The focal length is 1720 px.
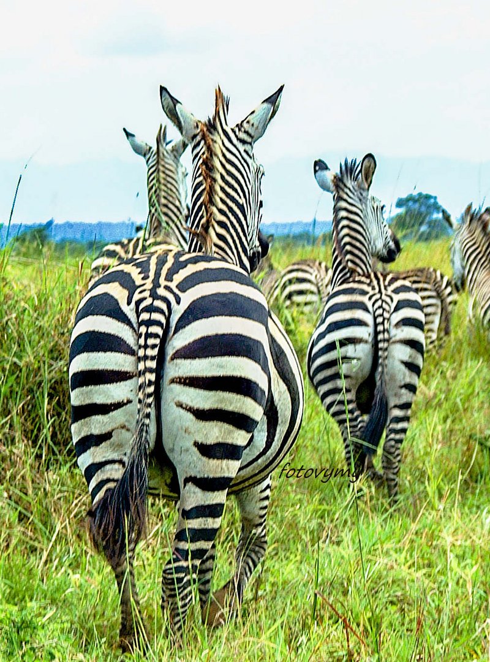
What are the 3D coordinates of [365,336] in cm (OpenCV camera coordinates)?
(78, 3, 1111)

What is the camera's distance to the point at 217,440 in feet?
20.4

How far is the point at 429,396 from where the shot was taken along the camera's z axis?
14969 mm

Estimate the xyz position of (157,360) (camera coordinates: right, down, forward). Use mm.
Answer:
(-316, 107, 6184)

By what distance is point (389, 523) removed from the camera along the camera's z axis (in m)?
9.87

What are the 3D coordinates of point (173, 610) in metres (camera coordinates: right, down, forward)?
(-0.27, 1.06, 6.56)

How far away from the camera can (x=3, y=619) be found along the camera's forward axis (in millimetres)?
6344

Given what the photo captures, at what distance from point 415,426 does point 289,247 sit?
16332 millimetres

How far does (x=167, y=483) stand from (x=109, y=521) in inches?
25.6

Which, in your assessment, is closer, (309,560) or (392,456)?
(309,560)

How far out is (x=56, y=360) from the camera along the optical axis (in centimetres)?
1066

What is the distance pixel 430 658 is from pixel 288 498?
4270mm

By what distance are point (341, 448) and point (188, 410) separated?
21.7 ft

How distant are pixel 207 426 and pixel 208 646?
84 cm

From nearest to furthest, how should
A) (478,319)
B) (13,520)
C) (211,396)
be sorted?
(211,396)
(13,520)
(478,319)

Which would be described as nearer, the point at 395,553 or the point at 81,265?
the point at 395,553

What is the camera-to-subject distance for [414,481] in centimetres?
1209

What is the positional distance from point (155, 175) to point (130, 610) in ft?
31.4

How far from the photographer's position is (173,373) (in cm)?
614

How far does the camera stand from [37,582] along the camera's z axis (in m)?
7.49

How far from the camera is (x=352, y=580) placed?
23.0ft

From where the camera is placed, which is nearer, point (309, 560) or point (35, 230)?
point (309, 560)

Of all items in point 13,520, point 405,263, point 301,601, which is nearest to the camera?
point 301,601
